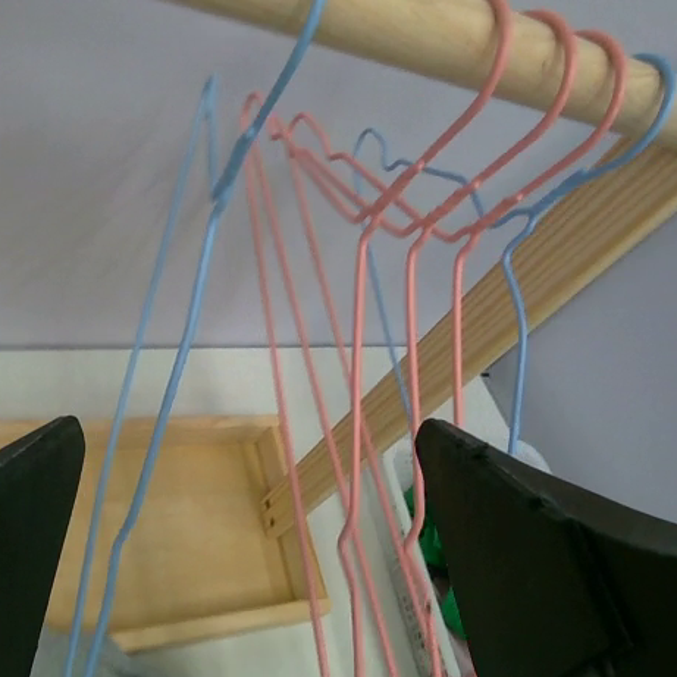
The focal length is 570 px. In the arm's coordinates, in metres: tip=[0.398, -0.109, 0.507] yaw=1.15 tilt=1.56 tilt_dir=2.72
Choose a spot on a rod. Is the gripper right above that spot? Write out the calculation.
Rod: at (441, 40)
Going straight down, the gripper lands: below the image
Gap right in the image ~ 0.039 m
Gap up in the image ~ 0.125 m
Image right, in the arm's axes = (cos(yaw), sin(yaw)) = (cos(1.15), sin(1.15)) = (0.408, 0.913)
Image up, in the arm's axes = (-sin(yaw), cos(yaw)) = (-0.913, 0.408)
Move = gap right * image right + gap up * image up = 0.039 * (0.408, 0.913) + 0.125 * (-0.913, 0.408) = (-0.098, 0.087) m
New position = tip + move = (0.398, -0.109) + (-0.098, 0.087) = (0.300, -0.022) m
Distance to move = sqrt((-0.098)**2 + 0.087**2) = 0.131 m
Lined up (within 0.02 m)? 0.131 >= 0.02, so no
